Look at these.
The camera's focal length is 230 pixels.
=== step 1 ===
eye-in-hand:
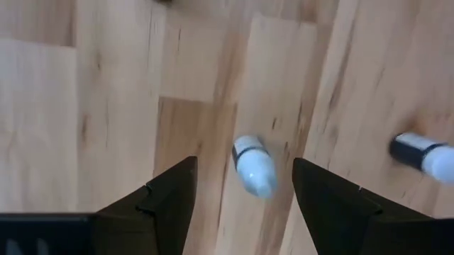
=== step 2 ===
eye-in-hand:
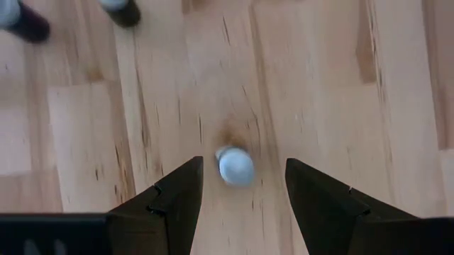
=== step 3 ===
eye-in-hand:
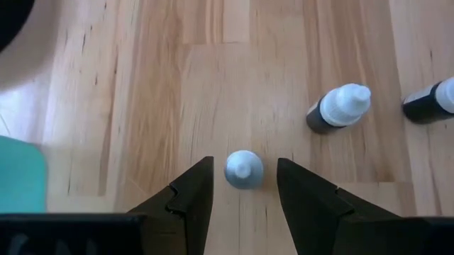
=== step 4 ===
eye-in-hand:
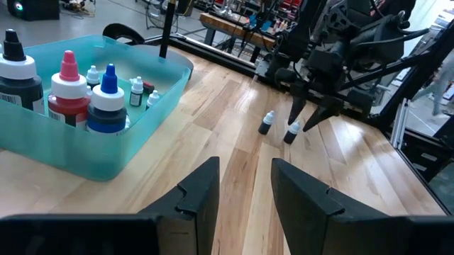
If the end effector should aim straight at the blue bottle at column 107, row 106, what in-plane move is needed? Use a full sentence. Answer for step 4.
The alignment correction needed for the blue bottle at column 107, row 106 in the end effector's frame is 0.123 meters left and 0.003 meters up.
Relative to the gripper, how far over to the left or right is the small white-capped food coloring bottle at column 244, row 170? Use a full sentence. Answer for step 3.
Taken left-right from the claw, the small white-capped food coloring bottle at column 244, row 170 is located 0.003 meters left.
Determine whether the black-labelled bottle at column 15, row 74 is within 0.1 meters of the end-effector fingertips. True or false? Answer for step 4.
False.
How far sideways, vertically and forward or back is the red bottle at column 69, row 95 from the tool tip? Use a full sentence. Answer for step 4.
In the end effector's own frame, reaching the red bottle at column 69, row 95 takes a move of 0.162 meters left, 0.012 meters up and 0.116 meters forward.
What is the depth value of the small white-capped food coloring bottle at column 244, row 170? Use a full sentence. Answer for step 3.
The distance between the lens and the small white-capped food coloring bottle at column 244, row 170 is 0.103 meters.
